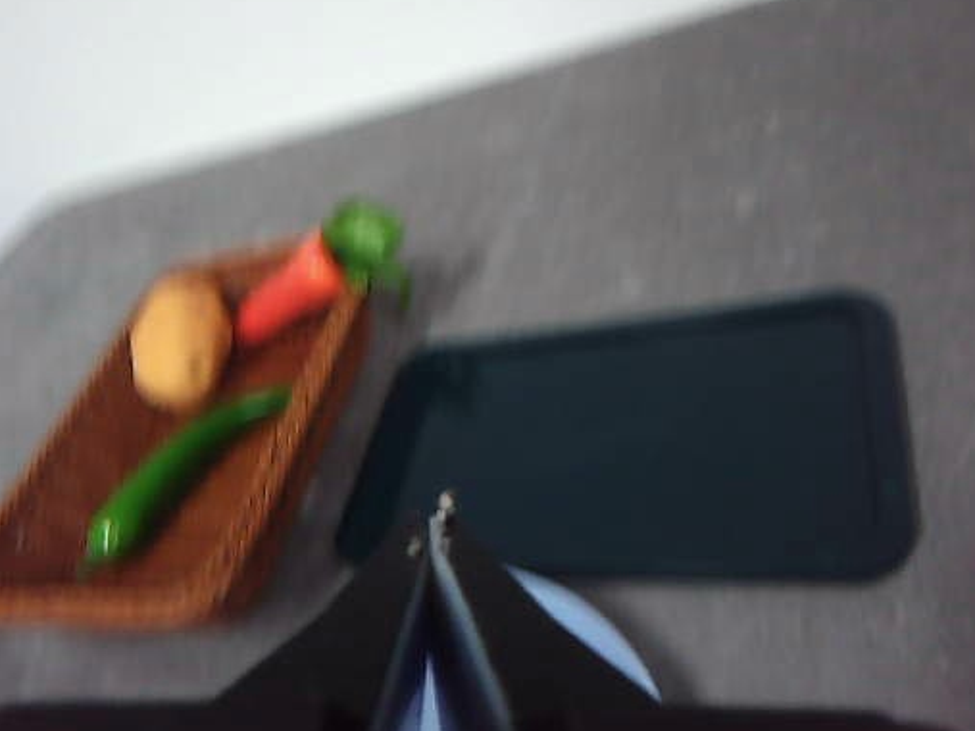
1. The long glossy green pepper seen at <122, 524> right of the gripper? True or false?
false
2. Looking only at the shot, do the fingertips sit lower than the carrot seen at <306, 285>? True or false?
true
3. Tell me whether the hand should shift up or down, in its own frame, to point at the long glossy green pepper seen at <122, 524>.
down
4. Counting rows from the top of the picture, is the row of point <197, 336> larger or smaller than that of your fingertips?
smaller
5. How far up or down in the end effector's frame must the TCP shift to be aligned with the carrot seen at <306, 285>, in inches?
down: 2.9 in
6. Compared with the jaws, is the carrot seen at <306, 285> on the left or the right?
left
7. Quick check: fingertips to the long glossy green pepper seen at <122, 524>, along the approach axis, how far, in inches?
12.5 in
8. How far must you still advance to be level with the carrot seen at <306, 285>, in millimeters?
414 mm
